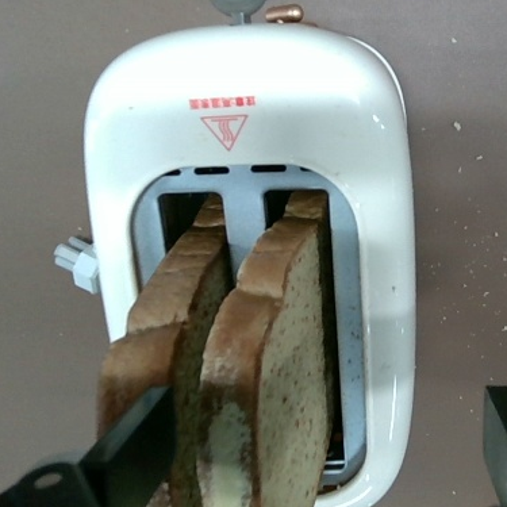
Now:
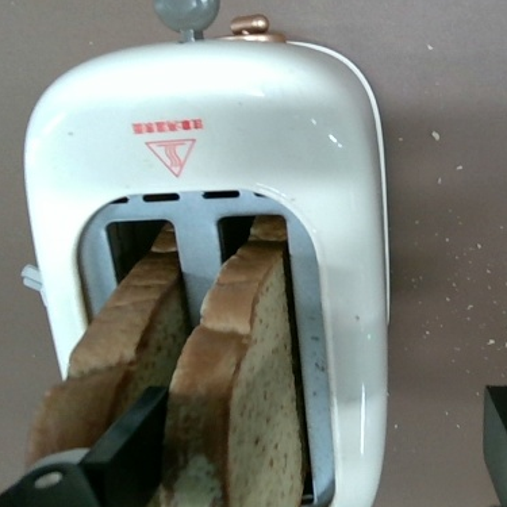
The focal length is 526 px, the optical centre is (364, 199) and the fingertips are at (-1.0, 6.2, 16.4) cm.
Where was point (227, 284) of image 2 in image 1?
[263, 252]
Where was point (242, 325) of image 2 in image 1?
[275, 289]
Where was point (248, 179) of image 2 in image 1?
[295, 154]
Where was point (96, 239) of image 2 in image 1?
[148, 210]
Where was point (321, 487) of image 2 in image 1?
[352, 451]
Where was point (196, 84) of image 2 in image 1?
[249, 63]
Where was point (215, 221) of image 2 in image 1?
[261, 193]
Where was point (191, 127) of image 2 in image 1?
[244, 104]
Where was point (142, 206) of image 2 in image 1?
[193, 178]
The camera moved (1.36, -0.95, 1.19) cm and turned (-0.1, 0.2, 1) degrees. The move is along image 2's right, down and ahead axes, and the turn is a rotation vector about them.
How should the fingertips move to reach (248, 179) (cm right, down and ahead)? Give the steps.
Same point in image 1: (295, 154)
Lens distortion: small
Without the rotation = (295, 154) rotated by (0.1, -0.2, -1) degrees = (292, 154)
Disparity in x = 292 - 248 = 44 px
Pixels from centre = 292 - 364 = -72 px
Depth = (focal length × move right - pixels from centre × move ahead) / disparity = (526 × 1.36 - (-72) × 1.19) / 44 = (715.36 - (-85.68)) / 44 = 801.04 / 44 = 18.2 cm
Right of the camera = (x - centre x) × depth / focal length = (248 - 364) × 18.2 / 526 = -4.0 cm
Down from the camera = (y - centre y) × depth / focal length = (179 - 199) × 18.2 / 526 = -0.7 cm
From the fingertips = (right, down, depth) - fingertips = (-4.0, -0.7, 18.2) - (-1.0, 6.2, 16.4) = (-3.0, -6.9, 1.8) cm
Between the fingers? no
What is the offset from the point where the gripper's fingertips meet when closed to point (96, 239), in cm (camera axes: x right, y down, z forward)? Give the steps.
Same point in image 1: (148, 210)
Lens distortion: small
Without the rotation = (148, 210) rotated by (0.1, -0.2, -1) degrees = (146, 213)
Disparity in x = 146 - 96 = 50 px
Pixels from centre = 146 - 364 = -218 px
Depth = (focal length × move right - pixels from centre × move ahead) / disparity = (526 × 1.36 - (-218) × 1.19) / 50 = (715.36 - (-259.42)) / 50 = 974.78 / 50 = 19.5 cm
Right of the camera = (x - centre x) × depth / focal length = (96 - 364) × 19.5 / 526 = -9.9 cm
Down from the camera = (y - centre y) × depth / focal length = (239 - 199) × 19.5 / 526 = 1.5 cm
From the fingertips = (right, down, depth) - fingertips = (-9.9, 1.5, 19.5) - (-1.0, 6.2, 16.4) = (-8.9, -4.7, 3.1) cm
Between the fingers? no
